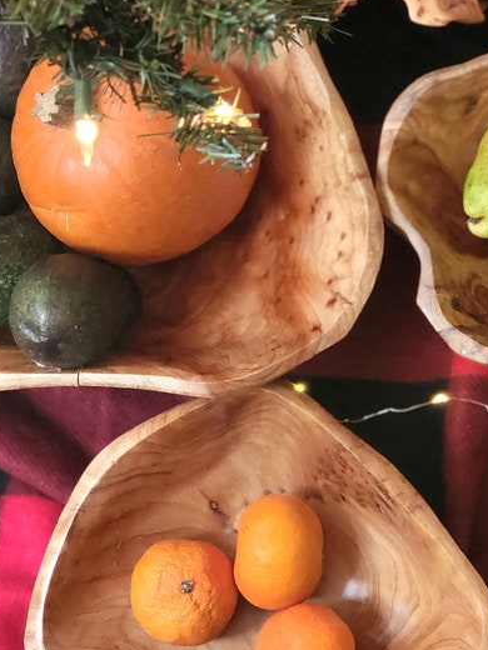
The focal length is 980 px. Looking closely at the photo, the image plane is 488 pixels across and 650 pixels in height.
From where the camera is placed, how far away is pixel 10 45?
0.76 meters

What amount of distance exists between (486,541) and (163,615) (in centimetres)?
27

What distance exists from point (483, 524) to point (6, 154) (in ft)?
1.63

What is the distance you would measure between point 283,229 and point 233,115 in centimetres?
21

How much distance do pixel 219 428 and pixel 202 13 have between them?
0.39 metres

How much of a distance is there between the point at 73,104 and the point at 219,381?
22 centimetres

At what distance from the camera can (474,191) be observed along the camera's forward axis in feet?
2.45

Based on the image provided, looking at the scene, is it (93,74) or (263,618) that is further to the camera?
(263,618)

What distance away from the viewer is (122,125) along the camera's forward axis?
2.27 feet

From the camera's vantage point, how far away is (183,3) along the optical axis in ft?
1.67

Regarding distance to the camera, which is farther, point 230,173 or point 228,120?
point 230,173

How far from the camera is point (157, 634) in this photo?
2.55 feet

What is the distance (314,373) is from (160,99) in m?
0.38

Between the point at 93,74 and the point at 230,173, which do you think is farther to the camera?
the point at 230,173

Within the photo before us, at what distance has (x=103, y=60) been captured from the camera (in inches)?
21.8

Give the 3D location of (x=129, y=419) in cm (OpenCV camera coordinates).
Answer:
(-10, 8, 91)

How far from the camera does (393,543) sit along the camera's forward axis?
0.79 metres

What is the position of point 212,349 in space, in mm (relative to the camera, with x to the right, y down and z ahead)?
(-24, 18, 782)

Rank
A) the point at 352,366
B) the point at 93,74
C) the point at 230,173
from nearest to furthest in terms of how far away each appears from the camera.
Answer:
the point at 93,74, the point at 230,173, the point at 352,366

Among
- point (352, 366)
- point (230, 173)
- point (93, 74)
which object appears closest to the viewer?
point (93, 74)

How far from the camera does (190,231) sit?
2.47 ft

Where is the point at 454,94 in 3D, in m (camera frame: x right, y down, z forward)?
(0.17, -0.19, 0.77)

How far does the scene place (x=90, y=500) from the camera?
779 millimetres
